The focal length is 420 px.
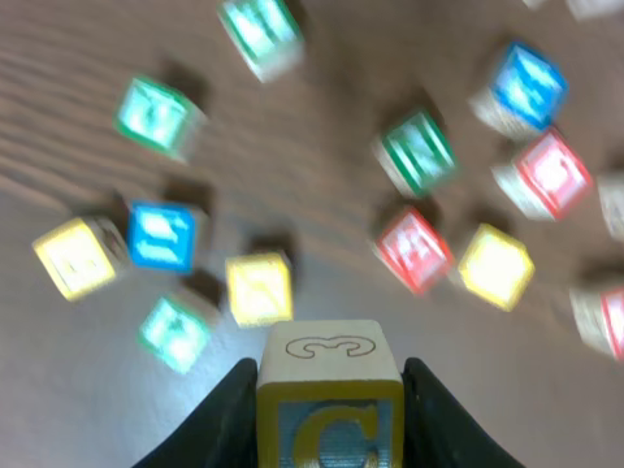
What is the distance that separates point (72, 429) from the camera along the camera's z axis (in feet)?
0.85

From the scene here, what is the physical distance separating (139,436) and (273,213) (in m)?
0.16

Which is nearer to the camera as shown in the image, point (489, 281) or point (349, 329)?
point (349, 329)

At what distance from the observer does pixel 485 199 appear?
25.1 centimetres

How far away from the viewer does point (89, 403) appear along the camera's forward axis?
0.844ft

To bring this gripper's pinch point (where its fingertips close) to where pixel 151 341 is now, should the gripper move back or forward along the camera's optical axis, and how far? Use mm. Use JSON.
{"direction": "forward", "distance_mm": 130}

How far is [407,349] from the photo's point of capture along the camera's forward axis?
25.8 cm

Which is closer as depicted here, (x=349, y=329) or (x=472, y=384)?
(x=349, y=329)

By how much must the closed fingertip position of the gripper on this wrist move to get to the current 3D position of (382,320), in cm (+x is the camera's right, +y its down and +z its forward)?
(4.2, 1.9, 16.1)

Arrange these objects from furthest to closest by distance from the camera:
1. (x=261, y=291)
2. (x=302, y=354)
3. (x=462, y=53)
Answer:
1. (x=462, y=53)
2. (x=261, y=291)
3. (x=302, y=354)

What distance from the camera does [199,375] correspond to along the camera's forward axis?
0.26 meters

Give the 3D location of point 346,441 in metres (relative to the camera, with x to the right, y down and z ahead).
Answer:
(0.007, 0.040, 0.080)

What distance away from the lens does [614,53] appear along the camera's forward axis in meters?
0.25

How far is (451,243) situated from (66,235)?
213 millimetres

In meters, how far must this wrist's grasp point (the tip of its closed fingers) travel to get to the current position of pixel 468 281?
0.15

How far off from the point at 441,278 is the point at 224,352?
0.455ft

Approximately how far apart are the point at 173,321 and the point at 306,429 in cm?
16.1

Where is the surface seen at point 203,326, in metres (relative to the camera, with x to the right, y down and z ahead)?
(-0.057, 0.049, 0.225)

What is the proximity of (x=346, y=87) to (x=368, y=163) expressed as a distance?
0.149ft

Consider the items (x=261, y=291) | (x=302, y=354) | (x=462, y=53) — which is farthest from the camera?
(x=462, y=53)

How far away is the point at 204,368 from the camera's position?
257 mm

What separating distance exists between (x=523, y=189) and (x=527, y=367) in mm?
115

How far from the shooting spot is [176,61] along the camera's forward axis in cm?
24.3

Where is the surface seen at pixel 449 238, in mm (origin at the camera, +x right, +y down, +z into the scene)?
(83, 3, 253)

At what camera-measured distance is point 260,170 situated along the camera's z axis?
9.78 inches

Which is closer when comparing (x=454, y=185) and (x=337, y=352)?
(x=337, y=352)

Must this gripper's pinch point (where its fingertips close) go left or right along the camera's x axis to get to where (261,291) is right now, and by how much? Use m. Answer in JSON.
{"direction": "left", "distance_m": 0.028}
